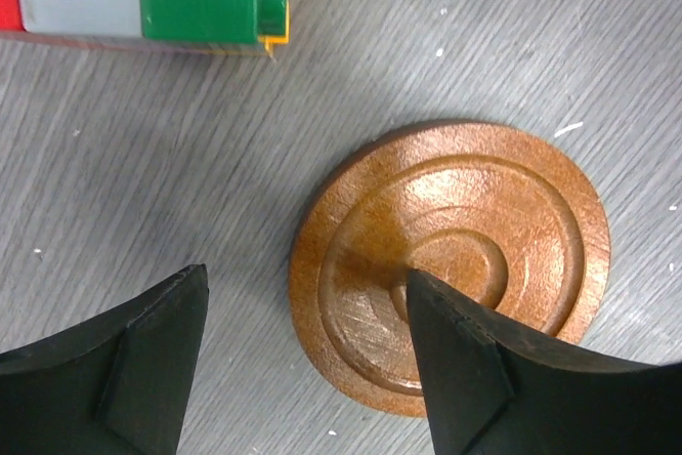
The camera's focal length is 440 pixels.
How much do the fingers need to go left or right to get in line with the coaster at (459, 201) (cm)? No need to be exact. Tell me briefly.

Should be 5 cm right.

How far is the multicoloured block toy from where the fingertips are (cm)? No need to be exact. Tell me briefly.

Roughly 9 cm.

